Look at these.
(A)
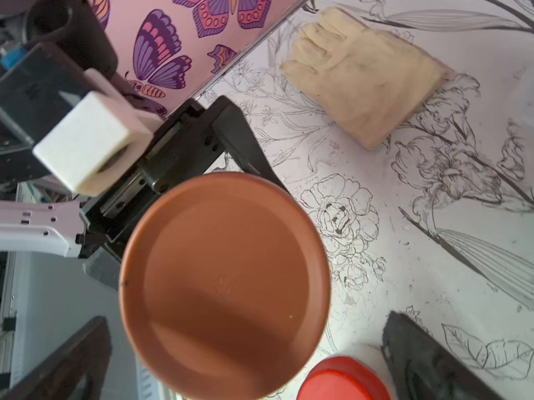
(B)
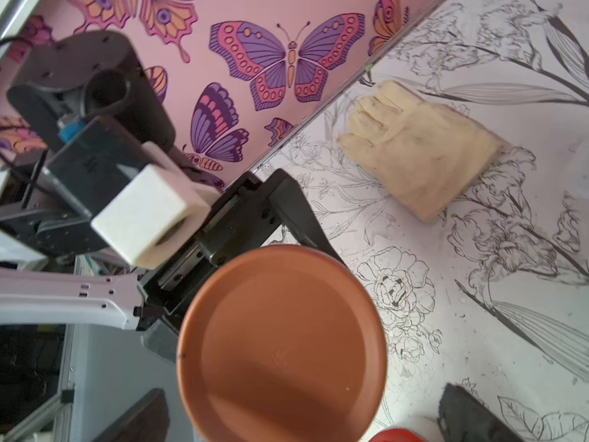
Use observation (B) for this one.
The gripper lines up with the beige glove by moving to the right.
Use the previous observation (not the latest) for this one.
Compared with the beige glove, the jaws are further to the left in the image.
